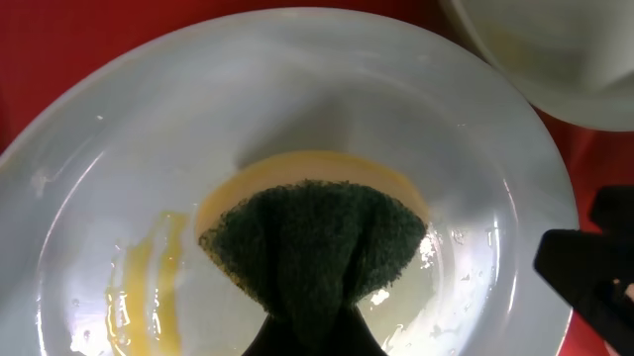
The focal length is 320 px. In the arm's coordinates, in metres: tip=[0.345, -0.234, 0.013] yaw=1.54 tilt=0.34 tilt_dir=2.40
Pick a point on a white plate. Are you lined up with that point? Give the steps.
White plate: at (263, 83)
Where the gripper would land: (303, 263)
Gap right in the image ≈ -0.014 m
Gap up in the image ≈ 0.061 m
Image right, in the arm's axes = (cos(yaw), sin(yaw)) = (cos(1.54), sin(1.54)) = (0.031, 1.000)
Image up, in the arm's axes = (-sin(yaw), cos(yaw)) = (-1.000, 0.031)
Move = gap right × image right + gap up × image up = -0.014 × (0.031, 1.000) + 0.061 × (-1.000, 0.031) = (-0.061, -0.012) m
Target = tip + move = (0.345, -0.234) + (-0.061, -0.012) = (0.284, -0.246) m
Distance to move = √((-0.061)² + (-0.012)²) = 0.062 m
Lined up (within 0.02 m)? 0.062 ≥ 0.02, so no
